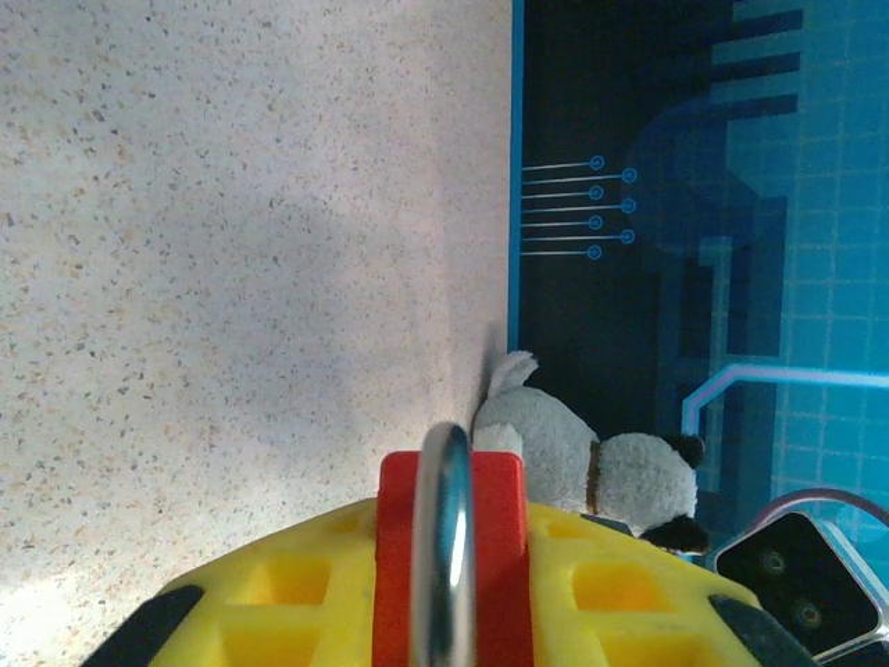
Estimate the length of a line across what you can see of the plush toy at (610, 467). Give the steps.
Real span ≈ 22.7 cm
Edge pixels: (483, 403), (694, 509)
Span in the image = √((694 - 483)² + (509 - 403)²) = 236 px
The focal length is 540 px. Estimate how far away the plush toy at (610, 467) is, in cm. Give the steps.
Distance = focal length · real span / span in the image = 540 · 22.7 / 236 = 51.9 cm
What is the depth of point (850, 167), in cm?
55.4
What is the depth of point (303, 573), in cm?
7.1
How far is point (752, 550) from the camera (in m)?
0.199
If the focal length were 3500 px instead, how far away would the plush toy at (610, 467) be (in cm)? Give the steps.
Distance = focal length · real span / span in the image = 3500 · 22.7 / 236 = 336.7 cm
